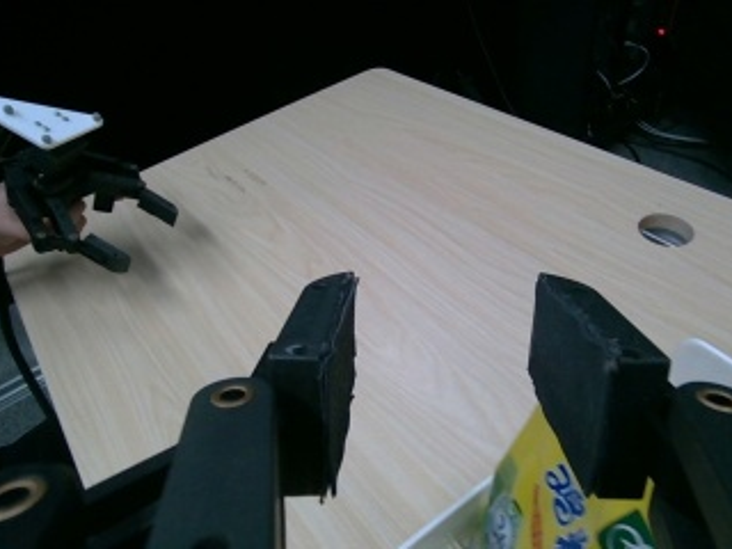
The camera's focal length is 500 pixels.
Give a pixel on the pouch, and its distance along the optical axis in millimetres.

552,506, 180 millimeters

